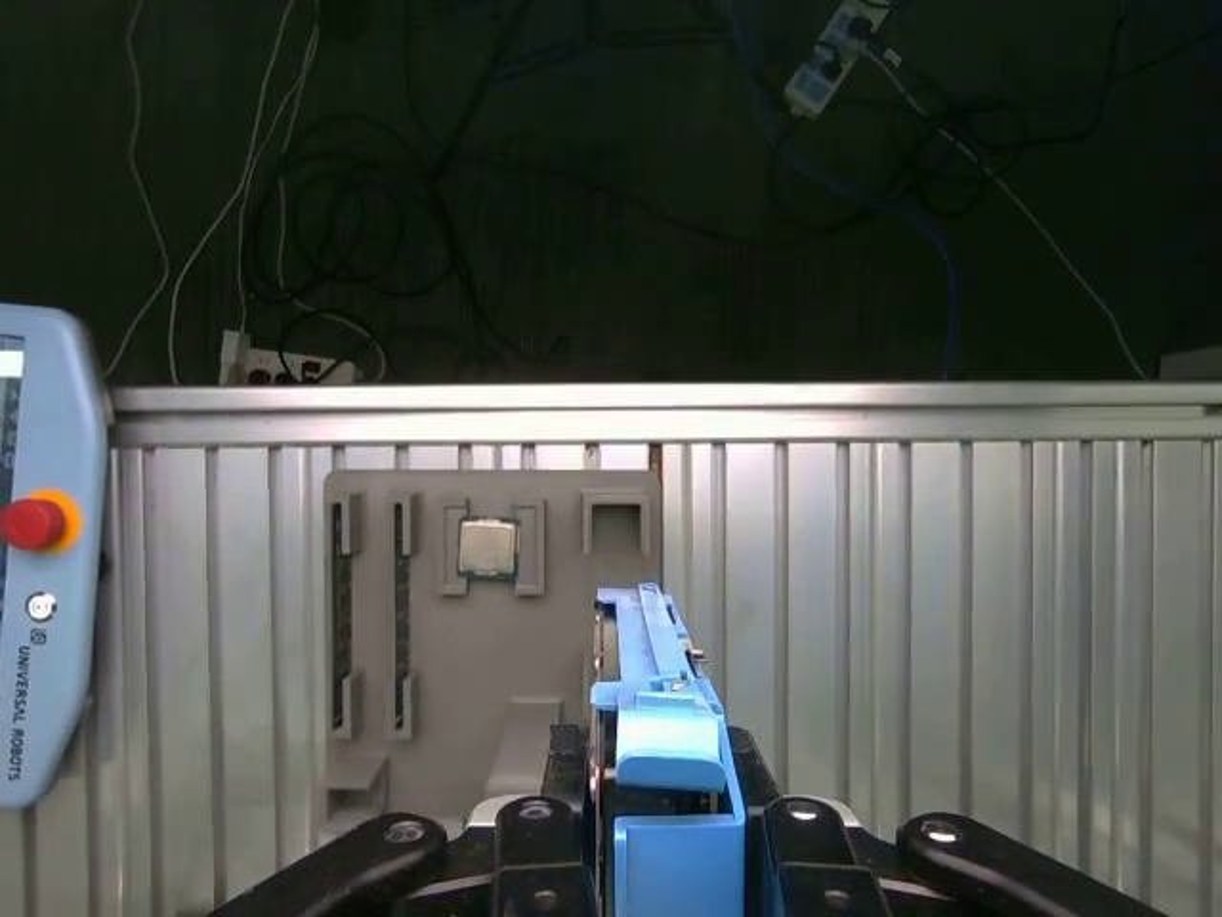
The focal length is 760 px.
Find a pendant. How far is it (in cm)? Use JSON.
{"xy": [39, 572], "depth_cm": 43.4}
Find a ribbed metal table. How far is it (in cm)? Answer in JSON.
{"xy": [917, 572], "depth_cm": 48.0}
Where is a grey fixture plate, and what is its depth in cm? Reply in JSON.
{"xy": [489, 648], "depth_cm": 46.6}
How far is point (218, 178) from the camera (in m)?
1.296
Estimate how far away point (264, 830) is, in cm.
47.5
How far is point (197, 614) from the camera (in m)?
0.472
